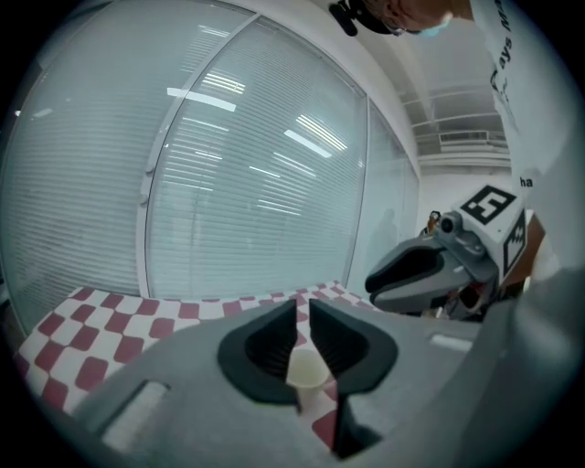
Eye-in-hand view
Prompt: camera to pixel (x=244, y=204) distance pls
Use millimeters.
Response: about 497 mm

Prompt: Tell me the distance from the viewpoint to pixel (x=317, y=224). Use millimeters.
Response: about 743 mm

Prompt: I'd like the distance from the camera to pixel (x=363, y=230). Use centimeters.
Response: about 103 cm

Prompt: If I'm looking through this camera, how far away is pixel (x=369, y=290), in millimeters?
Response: about 143 mm

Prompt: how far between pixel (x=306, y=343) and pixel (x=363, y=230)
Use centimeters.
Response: about 90 cm

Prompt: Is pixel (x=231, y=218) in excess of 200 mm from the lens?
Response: yep

